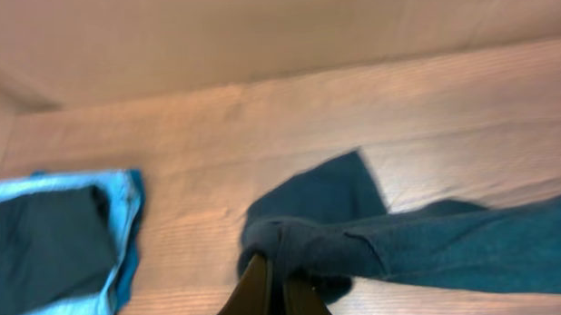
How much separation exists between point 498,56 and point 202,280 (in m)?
0.652

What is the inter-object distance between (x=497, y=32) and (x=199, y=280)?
26.07 inches

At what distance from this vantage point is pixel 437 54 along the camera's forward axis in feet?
1.833

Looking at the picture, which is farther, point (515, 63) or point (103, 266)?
point (515, 63)

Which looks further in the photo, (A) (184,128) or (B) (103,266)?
(A) (184,128)

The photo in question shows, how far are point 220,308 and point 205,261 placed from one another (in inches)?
2.87

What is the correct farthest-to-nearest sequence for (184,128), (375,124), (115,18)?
(184,128) > (375,124) > (115,18)

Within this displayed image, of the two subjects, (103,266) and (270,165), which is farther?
(270,165)

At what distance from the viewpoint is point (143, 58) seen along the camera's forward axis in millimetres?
514

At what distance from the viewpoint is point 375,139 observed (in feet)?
1.682

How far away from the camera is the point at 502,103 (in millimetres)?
508

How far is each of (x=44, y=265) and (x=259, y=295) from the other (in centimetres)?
46.7

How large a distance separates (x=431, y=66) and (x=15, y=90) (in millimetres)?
802

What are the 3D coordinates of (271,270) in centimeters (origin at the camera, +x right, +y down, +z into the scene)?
(-0.2, 3.0, 7.8)

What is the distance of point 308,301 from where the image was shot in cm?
6.1

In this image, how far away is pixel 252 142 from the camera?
54.0cm

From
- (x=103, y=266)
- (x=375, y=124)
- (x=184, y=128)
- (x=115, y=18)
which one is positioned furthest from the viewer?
(x=184, y=128)

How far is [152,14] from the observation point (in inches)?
17.13

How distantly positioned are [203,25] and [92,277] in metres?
0.398

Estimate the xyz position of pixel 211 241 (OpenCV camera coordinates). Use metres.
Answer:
(-0.114, 0.138, 0.482)

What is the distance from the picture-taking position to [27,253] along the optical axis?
392 millimetres

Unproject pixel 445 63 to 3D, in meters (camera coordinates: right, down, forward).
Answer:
(0.308, -0.177, 0.551)

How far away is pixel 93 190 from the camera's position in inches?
16.17
